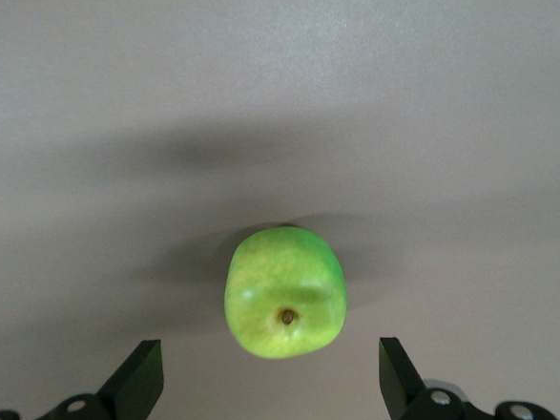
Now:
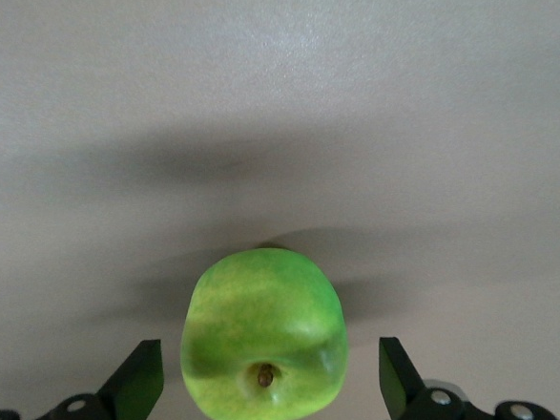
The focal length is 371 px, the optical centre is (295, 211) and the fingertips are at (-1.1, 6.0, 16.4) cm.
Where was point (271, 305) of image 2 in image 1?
[294, 265]
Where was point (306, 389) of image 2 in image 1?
[316, 327]
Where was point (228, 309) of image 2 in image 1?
[263, 267]
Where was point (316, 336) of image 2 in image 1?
[325, 288]
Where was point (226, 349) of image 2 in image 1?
[261, 295]
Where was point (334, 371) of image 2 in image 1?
[337, 315]
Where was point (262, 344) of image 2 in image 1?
[287, 292]
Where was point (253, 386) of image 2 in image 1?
[278, 324]
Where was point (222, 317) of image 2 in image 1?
[259, 273]
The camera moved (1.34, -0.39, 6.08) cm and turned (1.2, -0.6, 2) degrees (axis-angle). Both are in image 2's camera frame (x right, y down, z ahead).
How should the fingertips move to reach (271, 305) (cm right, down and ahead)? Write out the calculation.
In image 1: (294, 265)
Lens distortion: small
With the camera's turn undone = (294, 265) rotated by (-1.2, 0.6, -2) degrees = (300, 273)
Disparity in y = 273 - 305 = -32 px
Pixels from centre = 273 - 211 = 62 px
Depth = (focal length * move down - pixels from centre * move ahead) / disparity = (371 * (-0.39) - 62 * 6.08) / (-32) = (-144.69 - 376.96) / (-32) = -521.65 / (-32) = 16.3 cm
Right of the camera = (x - centre x) * depth / focal length = (271 - 295) * 16.3 / 371 = -1.1 cm
Down from the camera = (y - centre y) * depth / focal length = (305 - 211) * 16.3 / 371 = 4.1 cm
Offset = (right, down, depth) - fingertips = (-1.1, 4.1, 16.3) - (-1.1, 6.0, 16.4) = (0.0, -1.9, -0.1) cm
Between the fingers? no
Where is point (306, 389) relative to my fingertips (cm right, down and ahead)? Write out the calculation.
In image 1: (316, 327)
Lens distortion: small
With the camera's turn undone = (316, 327) rotated by (-1.2, 0.6, -2) degrees = (324, 335)
Disparity in y = 335 - 389 = -54 px
Pixels from centre = 335 - 211 = 124 px
Depth = (focal length * move down - pixels from centre * move ahead) / disparity = (371 * (-0.39) - 124 * 6.08) / (-54) = (-144.69 - 753.92) / (-54) = -898.61 / (-54) = 16.6 cm
Right of the camera = (x - centre x) * depth / focal length = (306 - 295) * 16.6 / 371 = 0.5 cm
Down from the camera = (y - centre y) * depth / focal length = (389 - 211) * 16.6 / 371 = 8.0 cm
Offset = (right, down, depth) - fingertips = (0.5, 8.0, 16.6) - (-1.1, 6.0, 16.4) = (1.6, 2.0, 0.2) cm
Between the fingers? no
